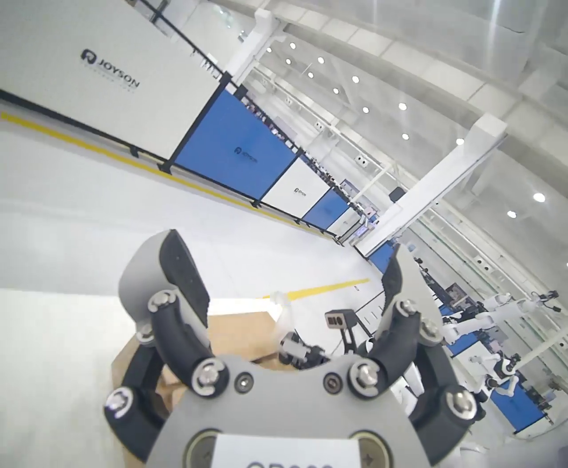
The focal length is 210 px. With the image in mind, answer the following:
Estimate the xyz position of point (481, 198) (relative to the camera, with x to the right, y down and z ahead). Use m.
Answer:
(5.917, -1.091, 6.244)

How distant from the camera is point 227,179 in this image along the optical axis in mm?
2773

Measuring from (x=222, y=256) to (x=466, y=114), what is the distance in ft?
23.860

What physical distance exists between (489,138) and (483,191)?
1.862 metres

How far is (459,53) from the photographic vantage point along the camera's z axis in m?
4.785

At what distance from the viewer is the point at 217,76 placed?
1879 mm

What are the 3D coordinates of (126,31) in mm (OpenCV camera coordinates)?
(-1149, -1421, 1341)

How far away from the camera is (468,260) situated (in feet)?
20.286

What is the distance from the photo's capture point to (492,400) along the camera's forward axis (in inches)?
175.84

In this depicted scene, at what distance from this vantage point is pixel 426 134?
613.3 cm

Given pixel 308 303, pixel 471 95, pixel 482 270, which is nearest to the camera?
pixel 308 303

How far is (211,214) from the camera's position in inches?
90.56

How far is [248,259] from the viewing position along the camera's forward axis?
2.194 m

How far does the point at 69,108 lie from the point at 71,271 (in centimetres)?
141.0

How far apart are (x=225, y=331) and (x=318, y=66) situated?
29.152 ft

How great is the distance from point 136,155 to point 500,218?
8643mm

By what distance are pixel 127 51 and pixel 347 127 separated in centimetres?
698.3

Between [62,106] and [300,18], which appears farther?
[300,18]

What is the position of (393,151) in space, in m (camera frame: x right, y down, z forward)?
(3.377, -2.688, 6.824)

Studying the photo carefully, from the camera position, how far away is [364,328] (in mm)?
2928

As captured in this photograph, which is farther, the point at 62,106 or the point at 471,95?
the point at 471,95

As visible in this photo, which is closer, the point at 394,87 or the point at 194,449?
the point at 194,449

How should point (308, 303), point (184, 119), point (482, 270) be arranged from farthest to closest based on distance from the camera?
1. point (482, 270)
2. point (308, 303)
3. point (184, 119)
